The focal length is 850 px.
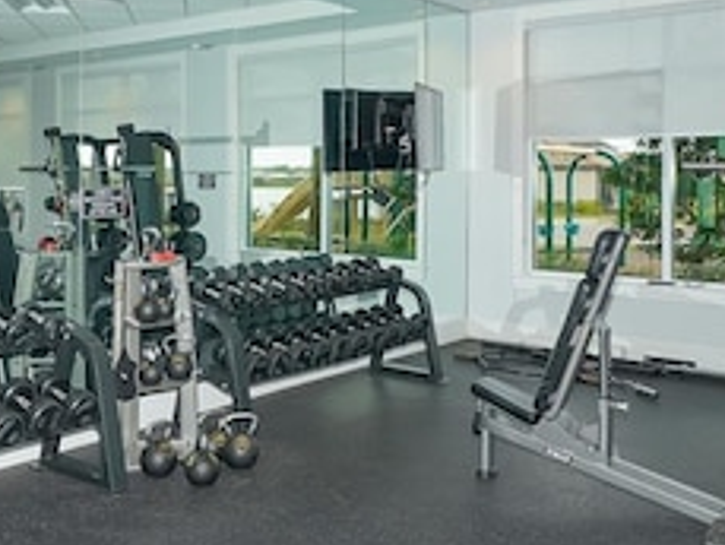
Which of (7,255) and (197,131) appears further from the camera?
(197,131)

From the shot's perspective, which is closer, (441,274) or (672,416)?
(672,416)

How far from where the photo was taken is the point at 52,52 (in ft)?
14.1

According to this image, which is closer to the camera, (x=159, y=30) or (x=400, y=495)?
(x=400, y=495)

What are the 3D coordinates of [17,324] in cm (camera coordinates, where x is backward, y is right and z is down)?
(-368, -152, 22)

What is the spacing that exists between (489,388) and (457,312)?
3.37 metres

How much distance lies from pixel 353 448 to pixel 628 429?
152 cm

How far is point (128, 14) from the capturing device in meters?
4.46

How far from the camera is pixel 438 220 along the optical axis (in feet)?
22.7

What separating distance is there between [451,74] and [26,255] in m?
3.86

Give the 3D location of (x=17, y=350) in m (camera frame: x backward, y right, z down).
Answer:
(-3.65, -1.51, 0.32)

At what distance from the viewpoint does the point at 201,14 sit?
16.5 feet

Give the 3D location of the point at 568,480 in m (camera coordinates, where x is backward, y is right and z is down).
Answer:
(-3.80, 0.86, 0.85)

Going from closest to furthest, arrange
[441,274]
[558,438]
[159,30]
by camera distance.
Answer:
1. [558,438]
2. [159,30]
3. [441,274]

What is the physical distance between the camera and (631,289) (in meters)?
6.26

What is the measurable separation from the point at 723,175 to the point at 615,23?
1320 mm

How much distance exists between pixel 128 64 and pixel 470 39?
128 inches

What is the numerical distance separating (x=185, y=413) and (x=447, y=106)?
3921mm

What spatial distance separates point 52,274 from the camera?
4.26 metres

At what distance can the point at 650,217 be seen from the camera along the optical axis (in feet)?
20.5

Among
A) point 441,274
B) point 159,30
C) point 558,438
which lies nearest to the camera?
point 558,438

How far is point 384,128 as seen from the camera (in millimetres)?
5494

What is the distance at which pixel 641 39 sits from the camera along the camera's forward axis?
6.05 metres
